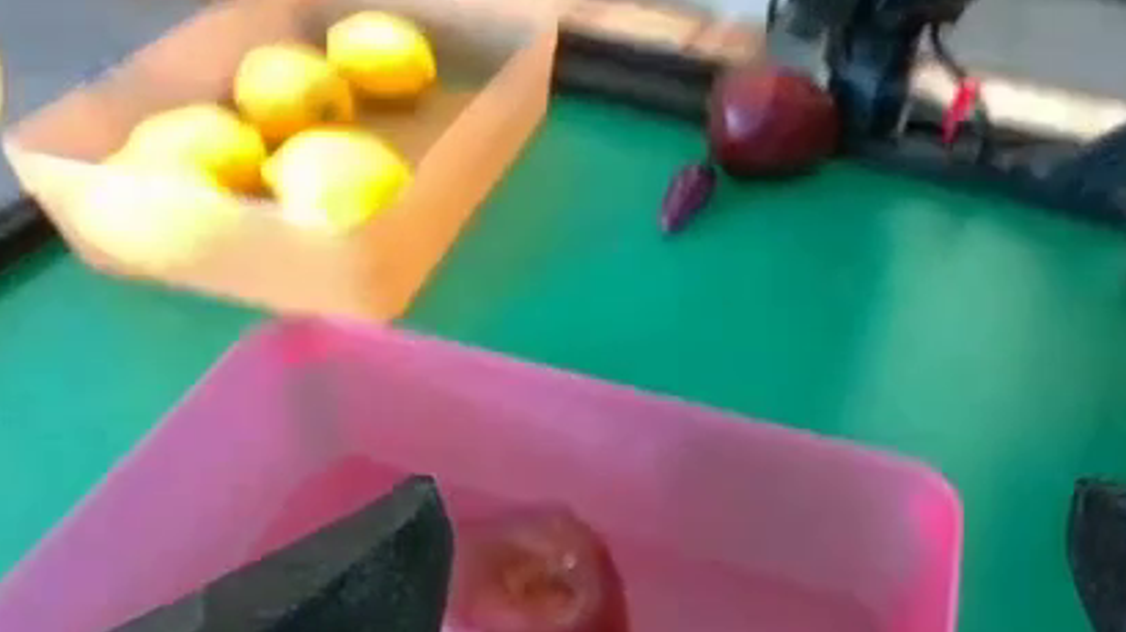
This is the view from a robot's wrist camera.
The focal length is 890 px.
[request] If you slide a card upward over the picture from the bottom, which of the red fruit at 534,630 or the yellow lemon at 377,45 disappears later?
[reply] The yellow lemon
[request] If this photo were printed on thin paper and viewed from the front, which side would the yellow lemon at 377,45 be on, right or left?
[reply] Left
[request] If a loop walks image rows from top to bottom, which of the yellow lemon at 377,45 or the red fruit at 534,630 does it hit last?
[reply] The red fruit
